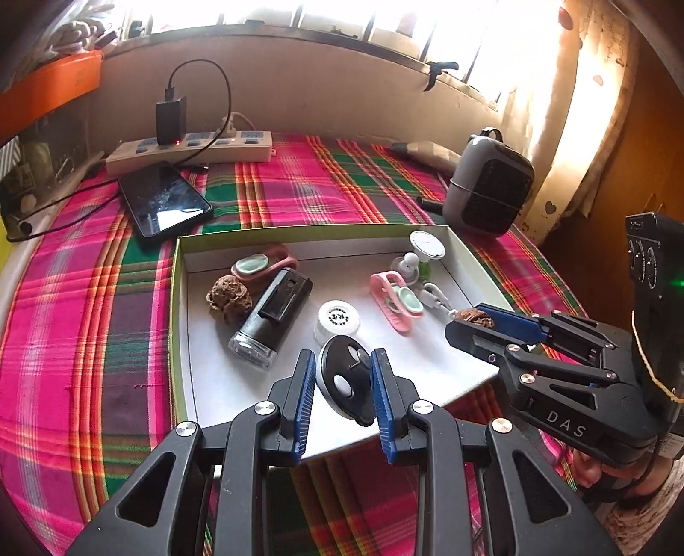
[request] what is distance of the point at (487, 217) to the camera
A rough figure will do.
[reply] 30 centimetres
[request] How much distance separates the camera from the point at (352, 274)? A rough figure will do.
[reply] 22 centimetres
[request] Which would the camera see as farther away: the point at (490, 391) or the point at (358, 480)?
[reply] the point at (490, 391)
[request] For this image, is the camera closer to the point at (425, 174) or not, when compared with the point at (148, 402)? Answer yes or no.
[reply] no
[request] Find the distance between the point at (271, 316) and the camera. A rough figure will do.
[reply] 15 centimetres
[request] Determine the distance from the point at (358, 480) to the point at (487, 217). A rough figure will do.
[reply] 33 centimetres
